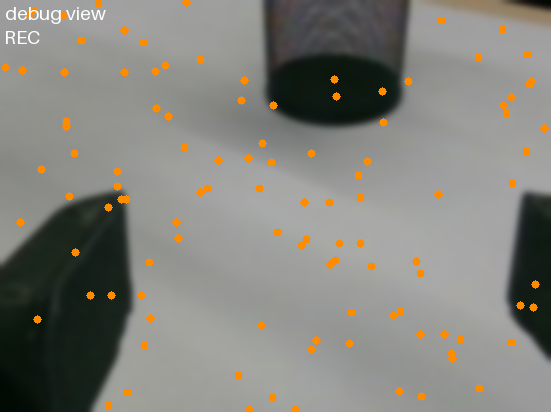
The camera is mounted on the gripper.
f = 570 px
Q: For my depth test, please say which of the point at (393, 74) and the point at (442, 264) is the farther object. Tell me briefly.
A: The point at (393, 74) lies farther out.
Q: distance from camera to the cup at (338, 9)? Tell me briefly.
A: 275 millimetres.
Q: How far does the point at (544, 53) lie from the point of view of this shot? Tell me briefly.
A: The depth is 383 millimetres.
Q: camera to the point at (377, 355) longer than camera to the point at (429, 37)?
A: no
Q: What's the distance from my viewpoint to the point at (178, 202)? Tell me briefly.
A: Roughly 271 millimetres.
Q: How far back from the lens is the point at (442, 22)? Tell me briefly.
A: 430 millimetres or so.
